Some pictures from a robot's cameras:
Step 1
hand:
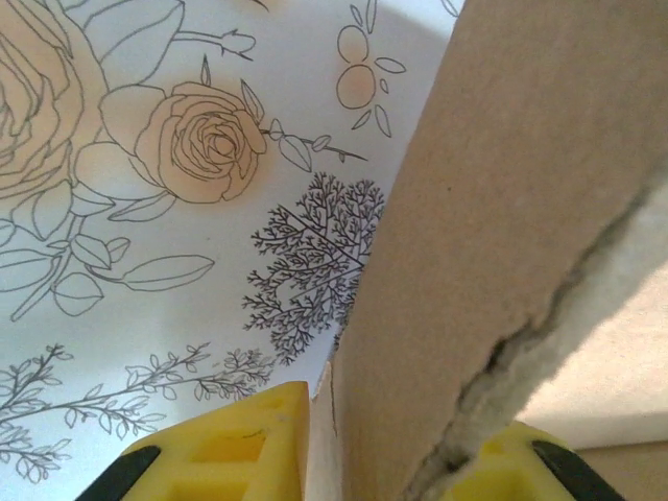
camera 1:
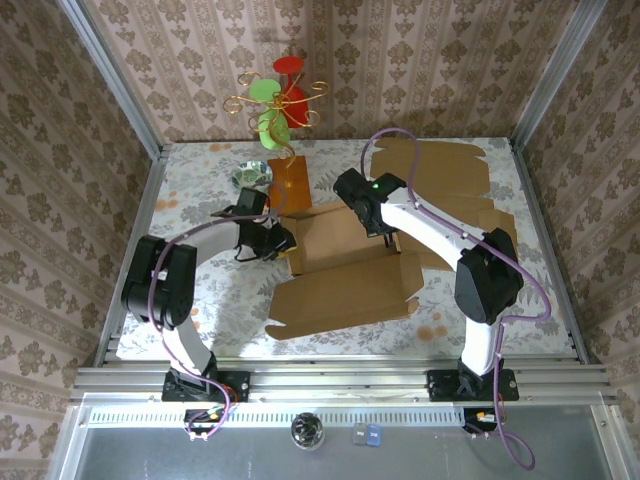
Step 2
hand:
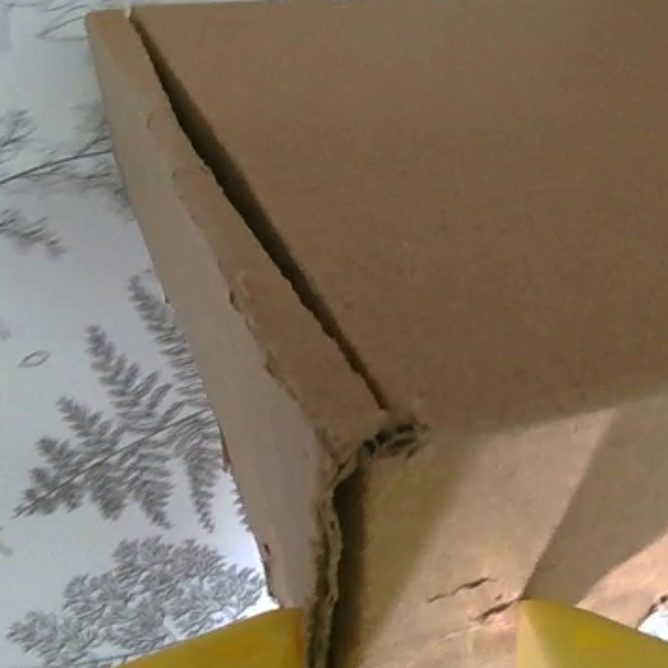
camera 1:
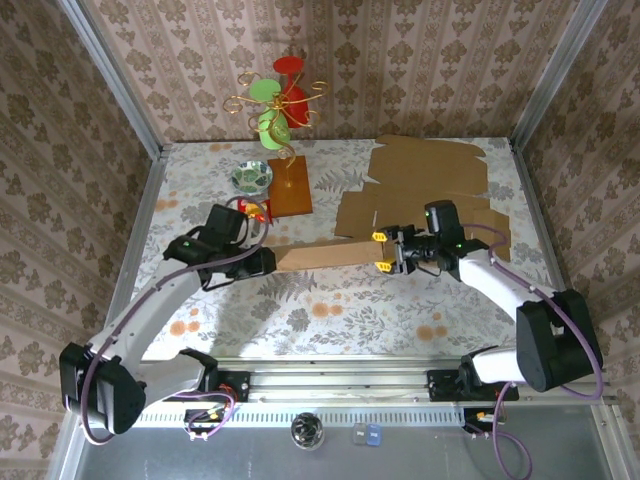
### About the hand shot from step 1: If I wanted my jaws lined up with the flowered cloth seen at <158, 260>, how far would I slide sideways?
4.3 centimeters to the left

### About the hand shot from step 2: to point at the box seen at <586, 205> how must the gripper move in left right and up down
2.5 centimeters to the right, 4.7 centimeters up

